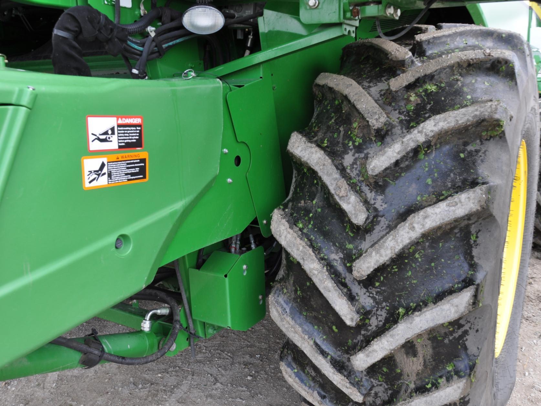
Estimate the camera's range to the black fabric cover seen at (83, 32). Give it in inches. 78.4 inches or so.
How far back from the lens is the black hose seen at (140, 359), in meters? Approximately 2.387 meters.
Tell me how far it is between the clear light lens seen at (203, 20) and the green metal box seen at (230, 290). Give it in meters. They're about 0.872 meters apart.
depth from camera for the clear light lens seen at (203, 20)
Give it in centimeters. 218.3 centimeters from the camera.
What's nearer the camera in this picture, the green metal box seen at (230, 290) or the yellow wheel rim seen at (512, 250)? It looks like the green metal box is nearer.
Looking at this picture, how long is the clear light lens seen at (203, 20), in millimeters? That's around 130 millimeters.
